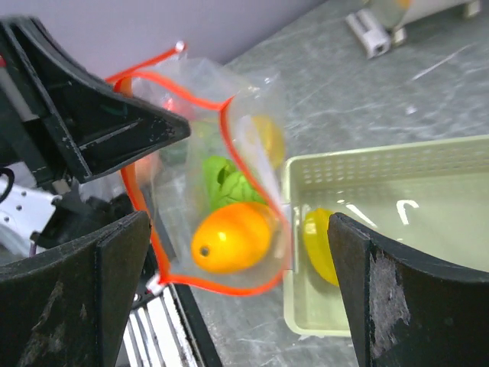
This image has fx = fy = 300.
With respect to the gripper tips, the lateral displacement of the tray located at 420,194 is 0.234 m right.
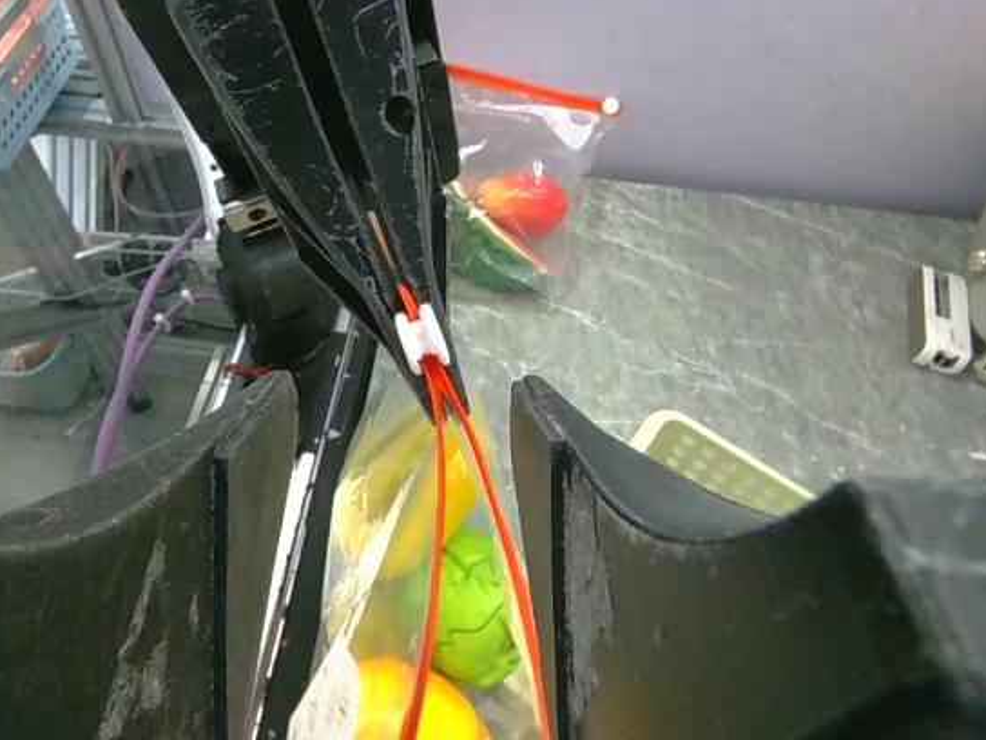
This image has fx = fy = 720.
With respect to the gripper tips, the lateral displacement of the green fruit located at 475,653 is 0.024 m right.
